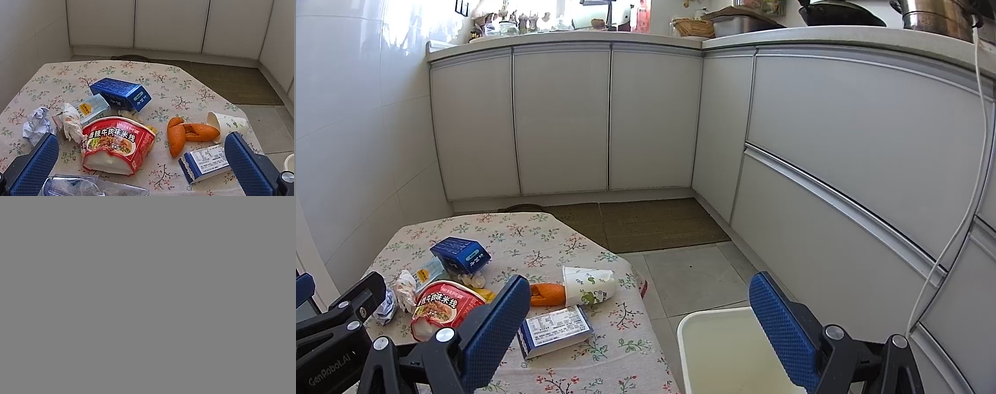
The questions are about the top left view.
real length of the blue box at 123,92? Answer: It's about 14.1 centimeters long.
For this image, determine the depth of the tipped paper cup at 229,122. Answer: About 39.1 centimeters.
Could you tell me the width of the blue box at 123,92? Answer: I'd estimate 6.4 centimeters.
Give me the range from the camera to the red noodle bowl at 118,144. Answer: It's 31.4 centimeters away.
